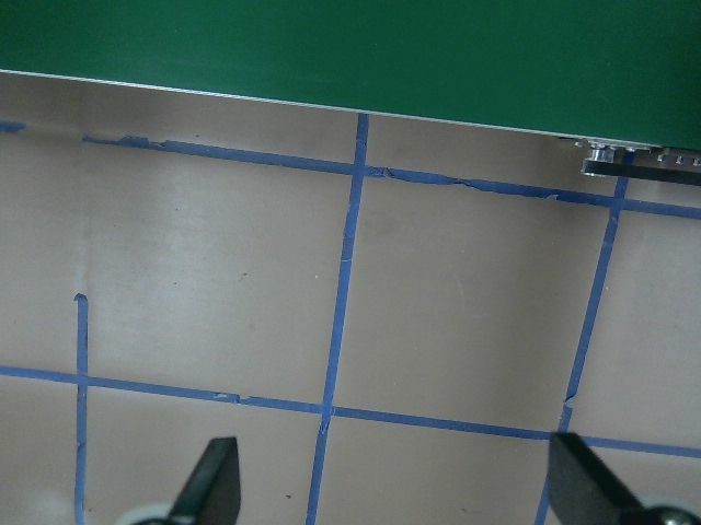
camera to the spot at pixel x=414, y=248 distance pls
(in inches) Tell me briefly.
About 18.4 inches.

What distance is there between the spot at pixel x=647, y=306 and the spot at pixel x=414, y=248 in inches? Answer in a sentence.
It comes to 9.0 inches.

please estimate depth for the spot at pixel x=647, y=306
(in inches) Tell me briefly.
Roughly 18.7 inches from the viewpoint.

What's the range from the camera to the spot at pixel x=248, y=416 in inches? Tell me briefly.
Approximately 19.9 inches.

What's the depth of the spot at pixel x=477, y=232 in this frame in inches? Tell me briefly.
Estimated at 18.2 inches.

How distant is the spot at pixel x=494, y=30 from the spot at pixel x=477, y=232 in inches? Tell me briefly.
~6.8 inches

